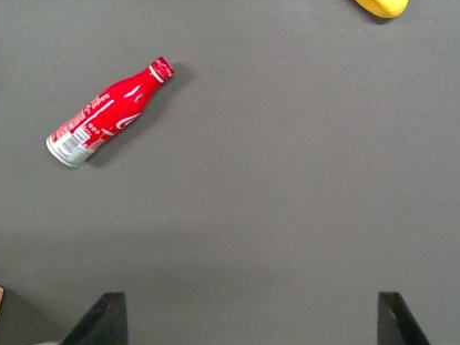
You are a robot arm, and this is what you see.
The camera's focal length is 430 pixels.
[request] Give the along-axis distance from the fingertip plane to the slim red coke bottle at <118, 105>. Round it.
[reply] 0.39 meters.
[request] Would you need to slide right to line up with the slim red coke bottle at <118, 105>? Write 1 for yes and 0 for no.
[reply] 0
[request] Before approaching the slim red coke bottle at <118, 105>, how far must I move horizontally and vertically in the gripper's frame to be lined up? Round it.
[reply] Left by 0.19 meters; up by 0.06 meters.
